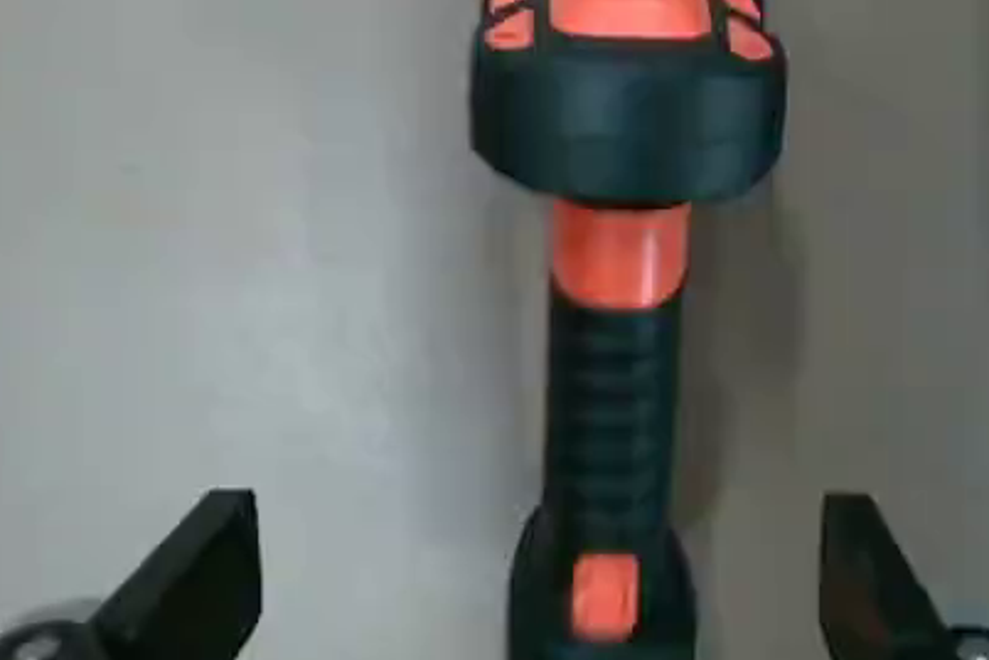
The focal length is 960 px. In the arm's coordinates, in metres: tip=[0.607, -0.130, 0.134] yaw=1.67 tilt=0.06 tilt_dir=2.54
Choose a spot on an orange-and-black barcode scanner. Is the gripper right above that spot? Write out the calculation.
Orange-and-black barcode scanner: pixel (628, 60)
Where the gripper would land: (555, 403)
Offset right in the image: about 0.015 m
Offset up in the image: about 0.075 m
Image right, in the arm's axes = (cos(yaw), sin(yaw)) = (cos(1.67), sin(1.67)) = (-0.099, 0.995)
Image up, in the arm's axes = (-sin(yaw), cos(yaw)) = (-0.995, -0.099)
Move = offset right * image right + offset up * image up = 0.015 * (-0.099, 0.995) + 0.075 * (-0.995, -0.099) = (-0.076, 0.007) m
New position = tip + move = (0.607, -0.130) + (-0.076, 0.007) = (0.531, -0.123) m
Distance to move = sqrt((-0.076)^2 + 0.007^2) = 0.076 m
Lined up (within 0.02 m)? 0.076 >= 0.02, so no
